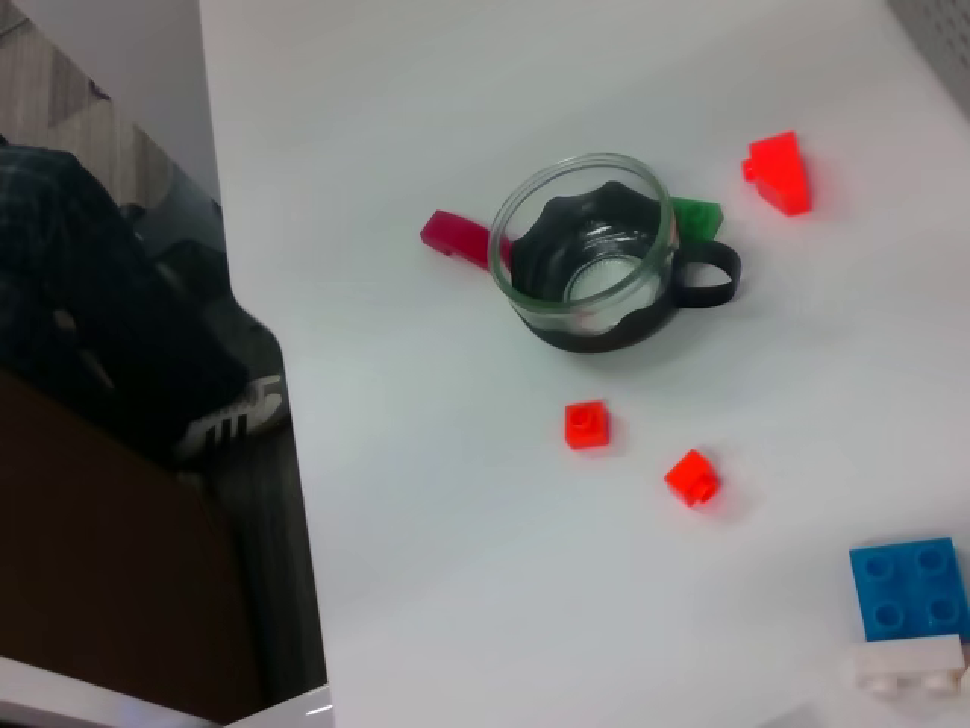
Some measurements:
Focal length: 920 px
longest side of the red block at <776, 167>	3.4 centimetres.
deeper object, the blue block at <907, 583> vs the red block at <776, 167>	The red block.
